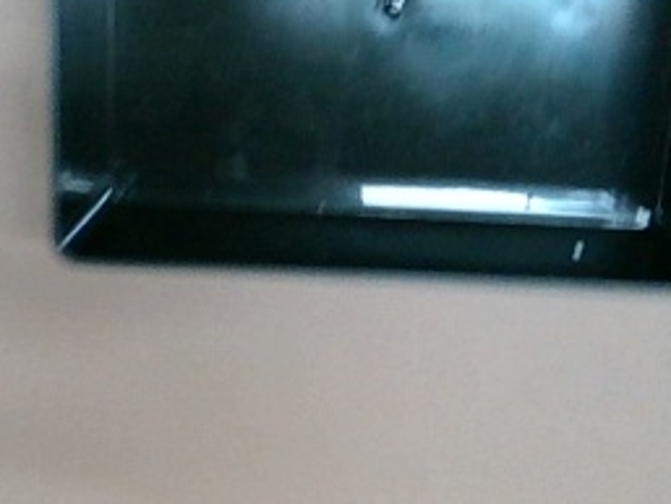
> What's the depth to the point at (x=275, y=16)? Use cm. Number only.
53.8
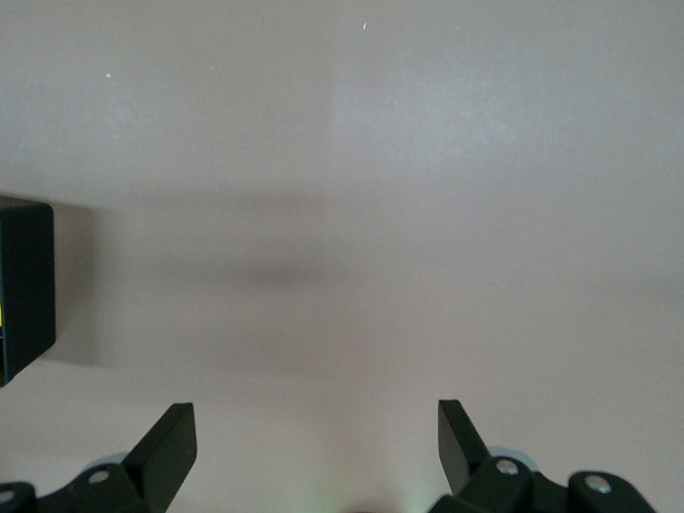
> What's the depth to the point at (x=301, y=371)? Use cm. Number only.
62.3
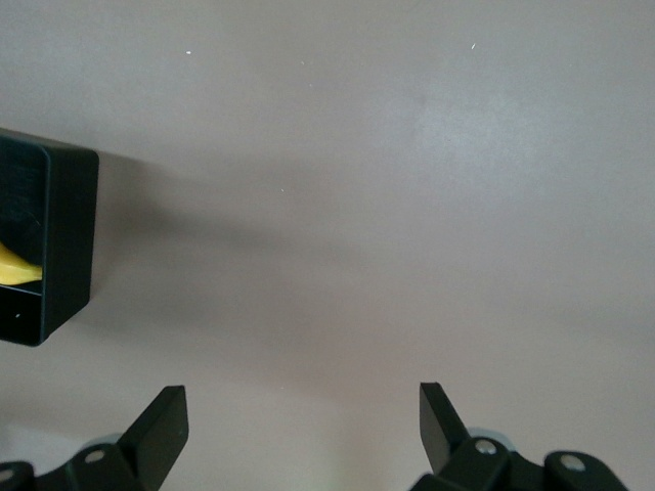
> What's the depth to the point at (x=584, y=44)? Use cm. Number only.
44.6
